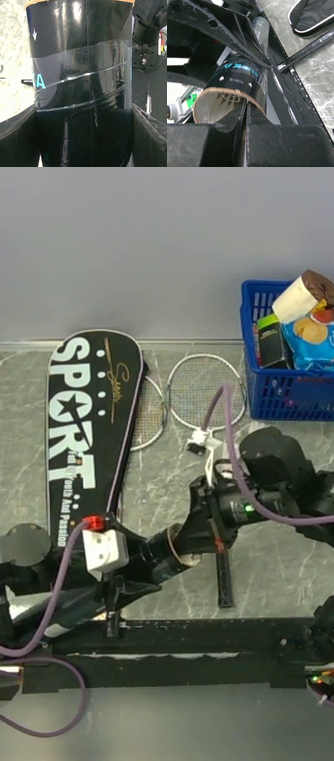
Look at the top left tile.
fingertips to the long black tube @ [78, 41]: 7 centimetres
